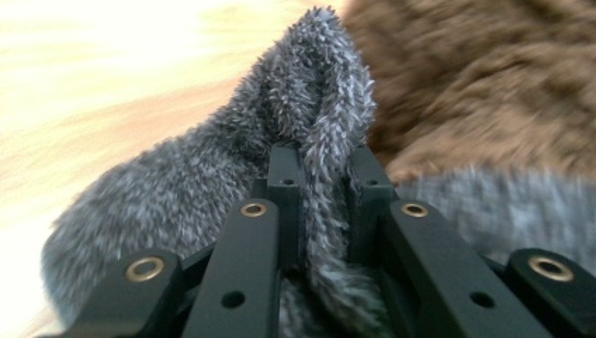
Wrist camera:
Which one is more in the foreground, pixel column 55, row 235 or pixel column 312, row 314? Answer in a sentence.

In this photo, of pixel column 55, row 235 and pixel column 312, row 314, the one closer to the camera is pixel column 312, row 314.

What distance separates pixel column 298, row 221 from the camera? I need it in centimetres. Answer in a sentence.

Looking through the camera, pixel column 298, row 221 is about 8.5cm away.

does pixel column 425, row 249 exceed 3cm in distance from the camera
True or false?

True.

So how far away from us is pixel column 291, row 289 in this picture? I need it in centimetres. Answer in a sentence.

Seen from the camera, pixel column 291, row 289 lies at a depth of 8.5cm.

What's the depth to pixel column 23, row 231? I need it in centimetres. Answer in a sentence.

Looking through the camera, pixel column 23, row 231 is about 11.9cm away.

